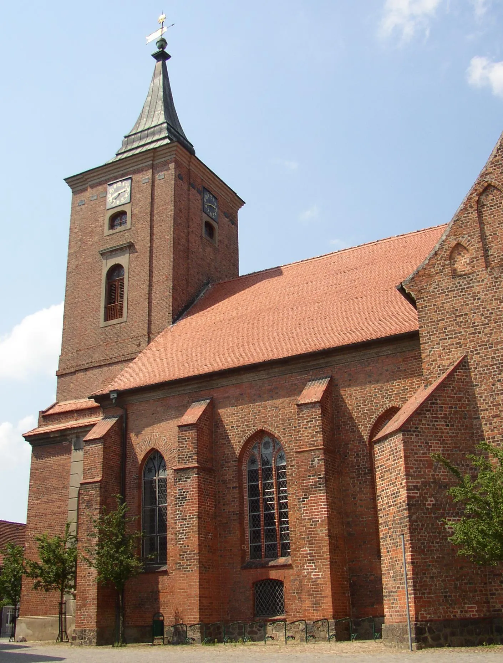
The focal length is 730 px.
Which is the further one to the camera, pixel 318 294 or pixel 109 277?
pixel 109 277

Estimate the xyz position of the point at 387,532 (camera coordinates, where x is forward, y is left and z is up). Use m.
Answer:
(13.73, -2.54, -3.76)

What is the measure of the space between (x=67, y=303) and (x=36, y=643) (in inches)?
459

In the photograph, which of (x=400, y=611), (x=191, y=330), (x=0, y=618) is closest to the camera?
(x=400, y=611)

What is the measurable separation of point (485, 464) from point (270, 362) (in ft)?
22.2

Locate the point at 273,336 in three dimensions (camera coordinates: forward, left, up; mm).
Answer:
(19609, -596, -138)

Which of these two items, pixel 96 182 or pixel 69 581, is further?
pixel 96 182

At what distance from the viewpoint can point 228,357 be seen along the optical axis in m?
19.5

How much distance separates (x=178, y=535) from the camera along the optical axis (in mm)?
17906

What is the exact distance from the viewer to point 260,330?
20391 mm

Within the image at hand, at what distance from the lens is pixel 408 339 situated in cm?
1664

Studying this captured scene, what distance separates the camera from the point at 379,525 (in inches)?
614

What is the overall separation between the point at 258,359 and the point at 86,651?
781cm

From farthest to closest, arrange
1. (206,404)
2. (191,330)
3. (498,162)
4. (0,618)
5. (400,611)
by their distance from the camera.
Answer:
1. (0,618)
2. (191,330)
3. (206,404)
4. (498,162)
5. (400,611)

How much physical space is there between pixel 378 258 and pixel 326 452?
7.35m

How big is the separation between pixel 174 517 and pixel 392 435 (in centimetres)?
698

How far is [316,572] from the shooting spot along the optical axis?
1574 centimetres

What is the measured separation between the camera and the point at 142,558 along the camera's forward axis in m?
19.2

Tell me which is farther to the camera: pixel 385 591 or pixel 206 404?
pixel 206 404

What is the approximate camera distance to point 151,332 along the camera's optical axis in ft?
79.3

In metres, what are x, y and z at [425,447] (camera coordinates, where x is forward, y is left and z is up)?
(13.67, -3.24, -2.17)

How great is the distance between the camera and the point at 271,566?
17.1m

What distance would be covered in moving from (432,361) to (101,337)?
44.2 feet
